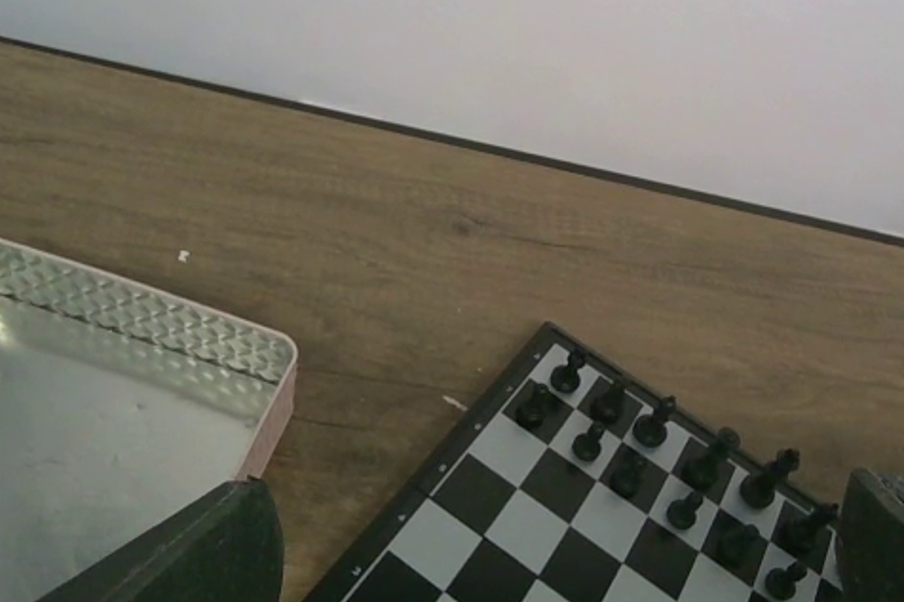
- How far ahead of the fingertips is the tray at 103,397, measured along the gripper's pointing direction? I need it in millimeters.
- 223 millimeters.
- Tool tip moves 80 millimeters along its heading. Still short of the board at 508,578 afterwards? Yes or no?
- Yes.
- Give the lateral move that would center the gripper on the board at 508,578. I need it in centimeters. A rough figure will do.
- Left: 2 centimeters.
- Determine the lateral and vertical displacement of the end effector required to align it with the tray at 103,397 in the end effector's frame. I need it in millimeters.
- Left: 221 millimeters / down: 144 millimeters.
